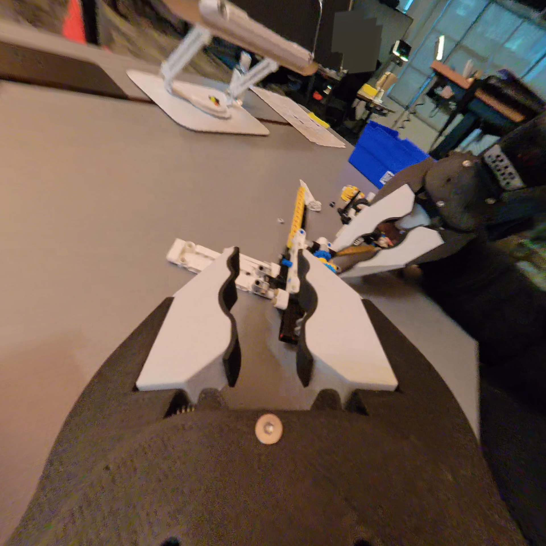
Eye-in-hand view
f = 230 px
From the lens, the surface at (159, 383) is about 63 mm away.
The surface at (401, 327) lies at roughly 280 mm from the camera.
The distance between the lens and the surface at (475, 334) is 339 mm.
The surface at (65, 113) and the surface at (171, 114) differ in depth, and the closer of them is the surface at (65, 113).
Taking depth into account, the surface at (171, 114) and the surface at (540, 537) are 588 mm apart.
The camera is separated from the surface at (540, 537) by 169 mm.
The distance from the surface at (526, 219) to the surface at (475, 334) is 2171 mm.
